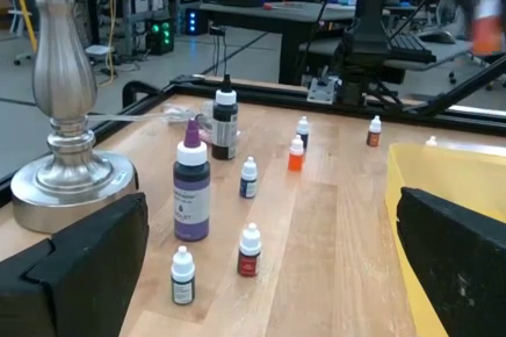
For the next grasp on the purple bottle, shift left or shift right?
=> Should be left.
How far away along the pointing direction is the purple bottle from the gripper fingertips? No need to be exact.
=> Roughly 20cm.
